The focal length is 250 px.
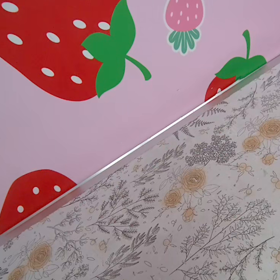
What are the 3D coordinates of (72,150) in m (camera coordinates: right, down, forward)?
(-0.110, 0.020, 0.480)

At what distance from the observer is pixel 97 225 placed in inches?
16.29

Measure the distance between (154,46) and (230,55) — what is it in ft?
0.495

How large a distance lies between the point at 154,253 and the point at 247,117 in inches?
10.00

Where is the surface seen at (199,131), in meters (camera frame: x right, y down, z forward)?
(0.106, -0.014, 0.440)

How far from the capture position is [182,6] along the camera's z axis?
16.08 inches

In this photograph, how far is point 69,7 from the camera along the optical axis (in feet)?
1.234

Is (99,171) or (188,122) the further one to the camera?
(99,171)

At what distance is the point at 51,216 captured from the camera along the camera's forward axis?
0.470 metres

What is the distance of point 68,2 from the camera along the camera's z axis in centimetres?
37.3

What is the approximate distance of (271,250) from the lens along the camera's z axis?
0.267m

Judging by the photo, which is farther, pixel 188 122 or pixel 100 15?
pixel 188 122

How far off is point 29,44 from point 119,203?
23.4 centimetres

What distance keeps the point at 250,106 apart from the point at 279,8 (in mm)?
187

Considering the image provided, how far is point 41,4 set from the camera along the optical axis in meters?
0.368

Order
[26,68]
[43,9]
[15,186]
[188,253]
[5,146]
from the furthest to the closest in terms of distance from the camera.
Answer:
[15,186] > [5,146] > [26,68] > [43,9] > [188,253]

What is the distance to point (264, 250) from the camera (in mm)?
271

